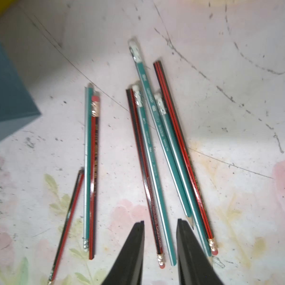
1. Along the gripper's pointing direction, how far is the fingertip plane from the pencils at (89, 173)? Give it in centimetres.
about 8.1 centimetres
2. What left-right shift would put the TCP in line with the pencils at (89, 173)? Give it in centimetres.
7.9 centimetres to the left
